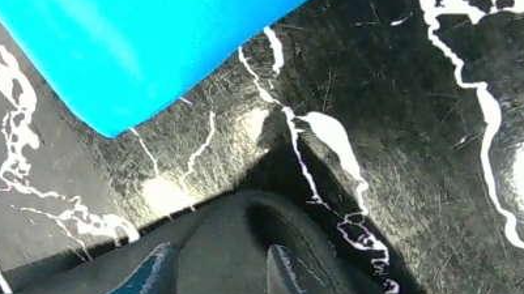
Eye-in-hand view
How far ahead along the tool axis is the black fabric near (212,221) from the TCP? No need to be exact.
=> 0.03 meters
